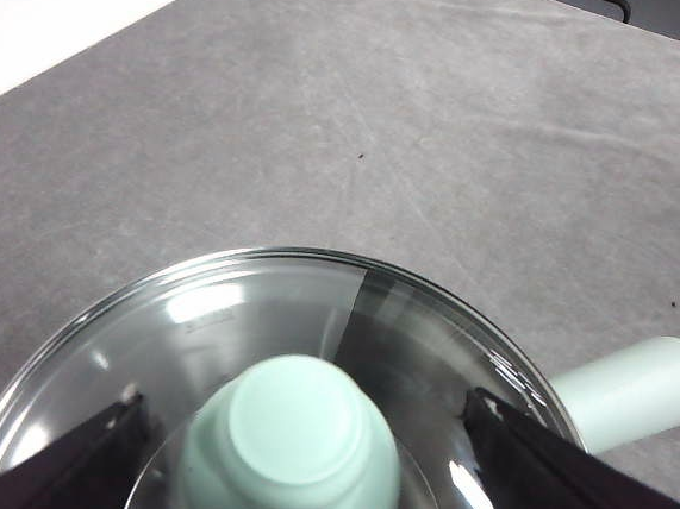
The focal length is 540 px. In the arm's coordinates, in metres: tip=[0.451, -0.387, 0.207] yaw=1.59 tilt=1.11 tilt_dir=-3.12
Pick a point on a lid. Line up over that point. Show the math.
Lid: pixel (181, 331)
Where the gripper would land: (312, 407)
Error right in the picture ≈ -0.041 m
Error up in the picture ≈ 0.042 m
Picture right, in the arm's axes = (cos(yaw), sin(yaw)) = (cos(1.59), sin(1.59)) = (-0.019, 1.000)
Picture up, in the arm's axes = (-sin(yaw), cos(yaw)) = (-1.000, -0.019)
Move = error right × picture right + error up × picture up = -0.041 × (-0.019, 1.000) + 0.042 × (-1.000, -0.019) = (-0.041, -0.042) m
Goal = tip + move = (0.451, -0.387) + (-0.041, -0.042) = (0.410, -0.429) m
Distance to move = √((-0.041)² + (-0.042)²) = 0.059 m
Lined up to begin with (within 0.02 m)? 0.059 ≥ 0.02, so no
